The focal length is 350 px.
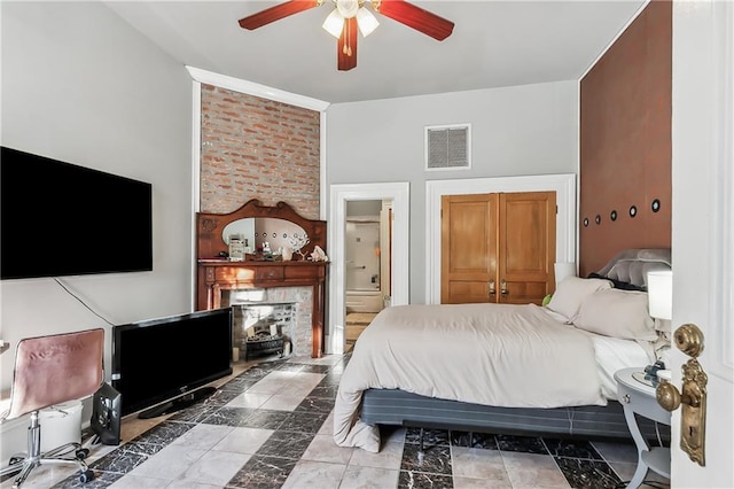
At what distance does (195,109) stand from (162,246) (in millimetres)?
1551

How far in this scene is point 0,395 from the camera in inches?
80.9

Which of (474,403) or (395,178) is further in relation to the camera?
(395,178)

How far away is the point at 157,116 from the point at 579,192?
448 cm

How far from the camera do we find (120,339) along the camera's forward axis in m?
2.55

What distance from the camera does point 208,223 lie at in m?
3.91

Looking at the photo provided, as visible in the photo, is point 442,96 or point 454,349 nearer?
point 454,349

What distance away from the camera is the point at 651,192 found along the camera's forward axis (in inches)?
104

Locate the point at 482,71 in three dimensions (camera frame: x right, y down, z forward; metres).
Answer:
(1.24, -1.85, 3.80)

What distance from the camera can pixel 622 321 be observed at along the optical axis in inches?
83.4

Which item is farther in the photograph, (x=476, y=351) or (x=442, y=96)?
(x=442, y=96)

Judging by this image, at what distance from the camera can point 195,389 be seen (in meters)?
3.14

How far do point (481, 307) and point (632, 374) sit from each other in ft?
4.77

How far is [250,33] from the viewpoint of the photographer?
318 centimetres

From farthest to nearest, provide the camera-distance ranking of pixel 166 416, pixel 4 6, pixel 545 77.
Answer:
pixel 545 77
pixel 166 416
pixel 4 6

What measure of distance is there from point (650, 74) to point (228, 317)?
4.09m

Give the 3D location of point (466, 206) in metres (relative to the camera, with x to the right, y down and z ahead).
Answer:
(1.20, -0.46, 4.28)

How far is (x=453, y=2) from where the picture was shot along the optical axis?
8.92ft

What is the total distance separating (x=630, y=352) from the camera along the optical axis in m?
2.05

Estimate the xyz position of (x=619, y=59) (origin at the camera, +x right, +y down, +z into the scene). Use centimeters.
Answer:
(223, -164, 312)

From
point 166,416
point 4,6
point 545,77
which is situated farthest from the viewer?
point 545,77

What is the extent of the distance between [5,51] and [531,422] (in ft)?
12.7

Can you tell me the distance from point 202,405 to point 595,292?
10.7 feet
